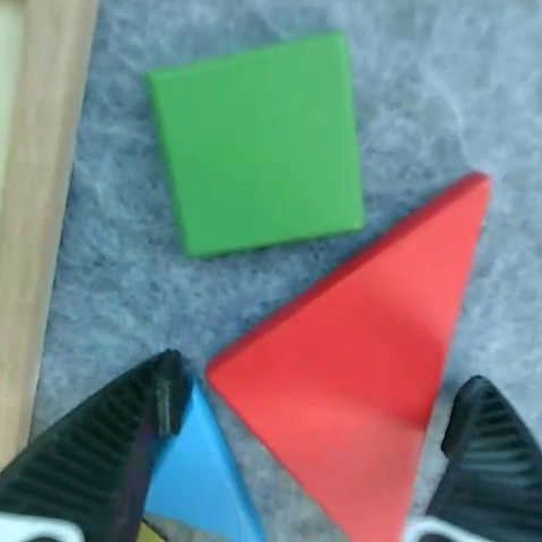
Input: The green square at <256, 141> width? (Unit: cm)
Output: 3.4 cm
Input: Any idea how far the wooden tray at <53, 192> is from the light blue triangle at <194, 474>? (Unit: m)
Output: 0.068 m
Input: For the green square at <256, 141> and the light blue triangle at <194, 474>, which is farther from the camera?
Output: The light blue triangle
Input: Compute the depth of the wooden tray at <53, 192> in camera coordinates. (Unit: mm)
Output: 96 mm
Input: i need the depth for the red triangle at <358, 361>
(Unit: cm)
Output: 10.4 cm
